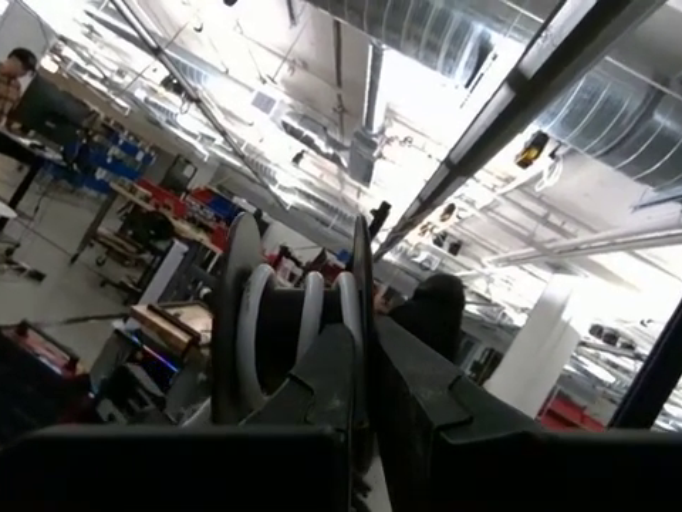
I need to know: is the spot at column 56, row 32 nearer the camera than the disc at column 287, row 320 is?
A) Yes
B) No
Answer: B
